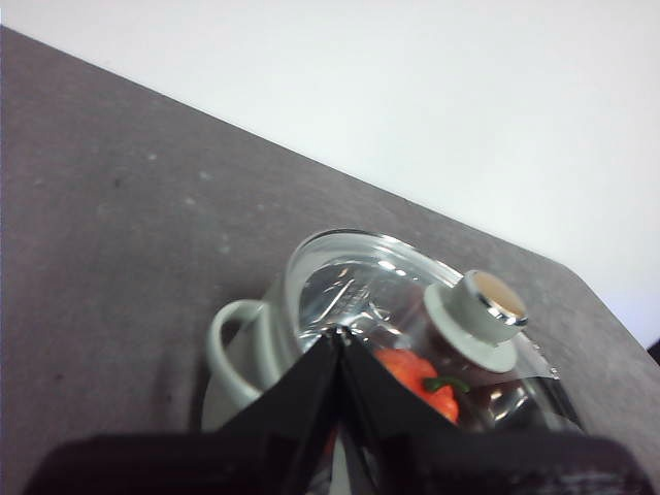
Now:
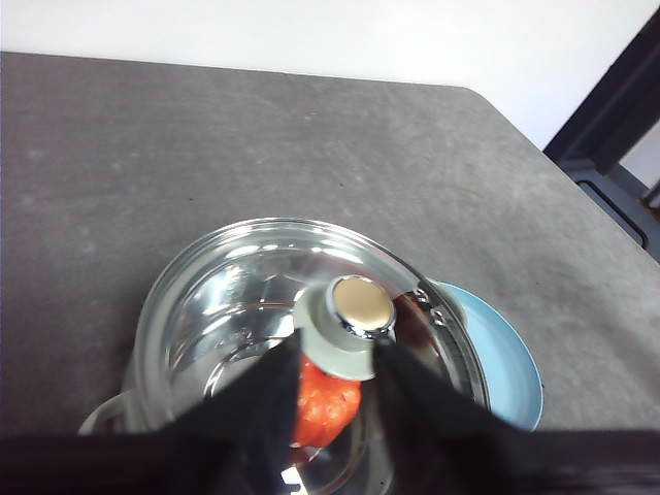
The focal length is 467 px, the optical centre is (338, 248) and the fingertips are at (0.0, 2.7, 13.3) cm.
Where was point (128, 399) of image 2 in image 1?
[265, 311]
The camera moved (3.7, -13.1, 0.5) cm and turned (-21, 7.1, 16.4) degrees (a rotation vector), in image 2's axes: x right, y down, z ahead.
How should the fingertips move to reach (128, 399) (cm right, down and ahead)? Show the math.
In image 1: (265, 311)
Lens distortion: small
With the camera's turn undone = (265, 311) rotated by (21, -7.1, -16.4) degrees = (200, 167)
Shift in y = 167 − 399 = -232 px
Pixels from centre = 167 − 248 = -81 px
Depth = (focal length × move down − pixels from centre × move ahead) / shift = (467 × (-13.1) − (-81) × 0.5) / (-232) = (-6117.7 − (-40.5)) / (-232) = -6077.2 / (-232) = 26.2 cm
Right of the camera = (x − centre x) × depth / focal length = (128 − 338) × 26.2 / 467 = -11.8 cm
Down from the camera = (y − centre y) × depth / focal length = (399 − 248) × 26.2 / 467 = 8.5 cm
Offset = (right, down, depth) − fingertips = (-11.8, 8.5, 26.2) − (0.0, 2.7, 13.3) = (-11.8, 5.8, 12.9) cm
Would closing now pinch that exact spot? no
